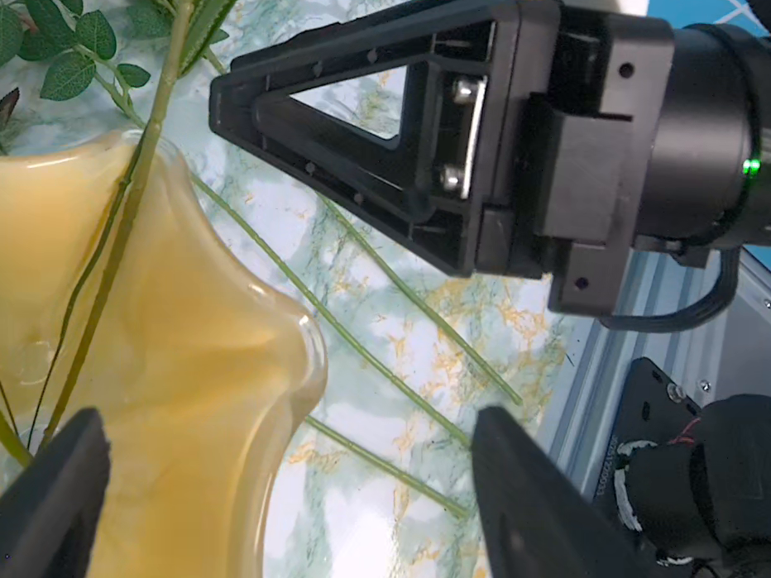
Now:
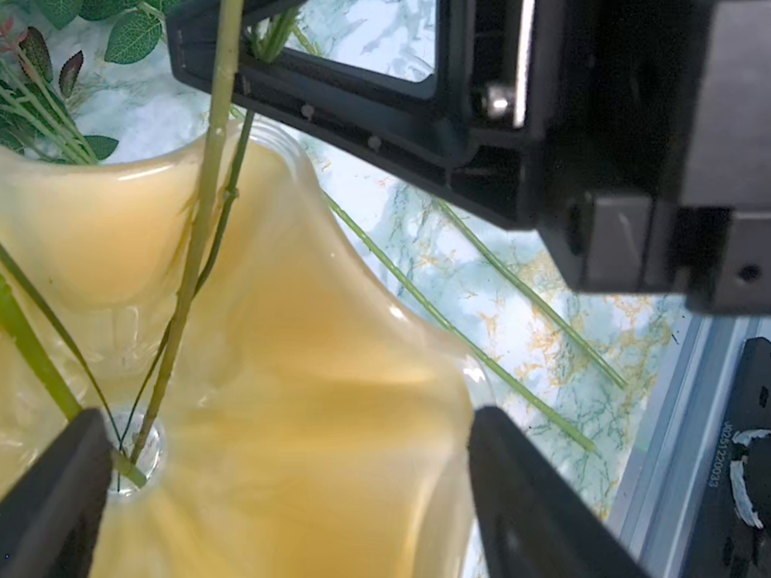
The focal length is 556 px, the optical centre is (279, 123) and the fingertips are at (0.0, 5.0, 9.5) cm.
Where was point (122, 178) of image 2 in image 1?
[29, 166]
